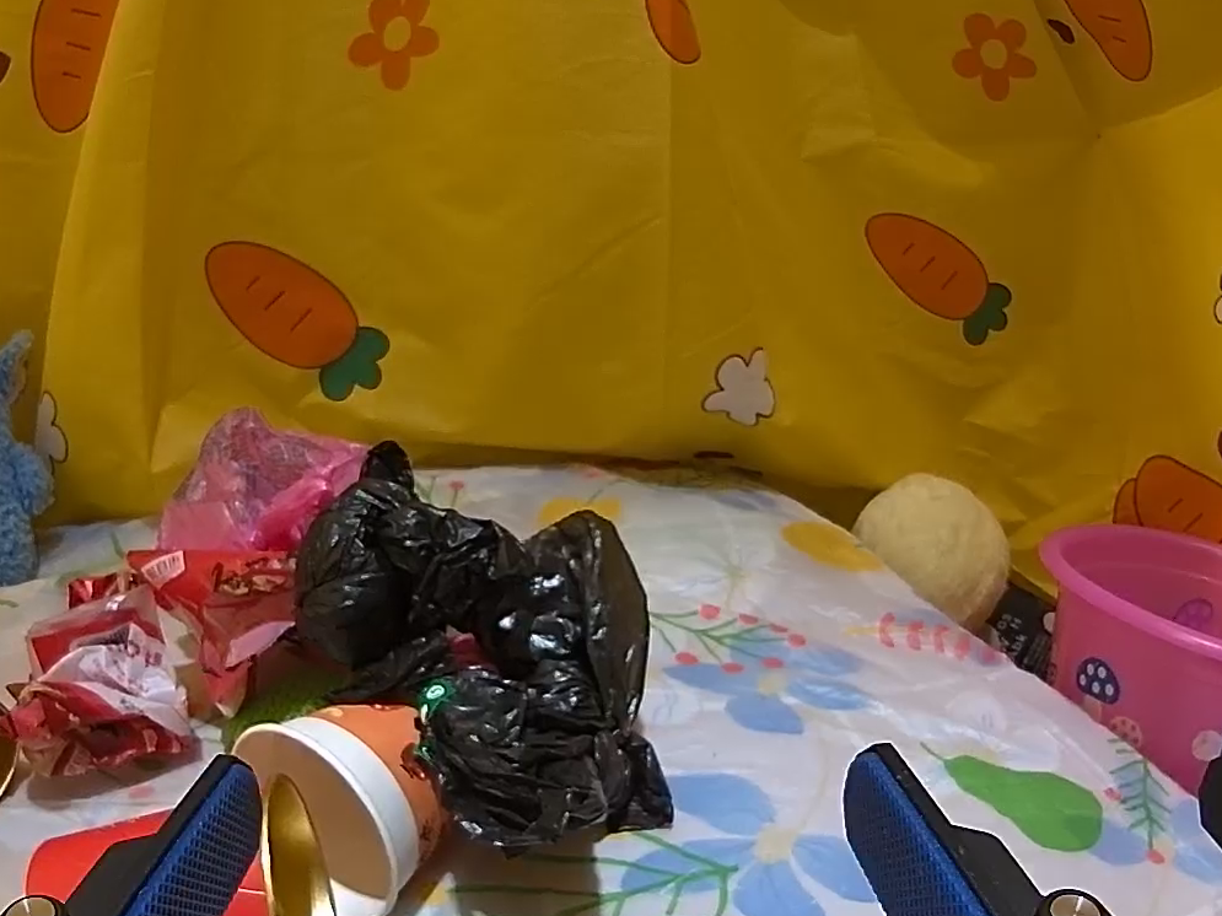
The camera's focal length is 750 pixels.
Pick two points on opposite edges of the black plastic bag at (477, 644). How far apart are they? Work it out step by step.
Actual size ≈ 12.4 cm
Edges: (336, 662), (647, 623)
Size in pixels = √((647 − 336)² + (662 − 623)²) = 313 px
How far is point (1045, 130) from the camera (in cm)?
50.6
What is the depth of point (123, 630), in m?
0.282
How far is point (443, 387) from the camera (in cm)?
56.9
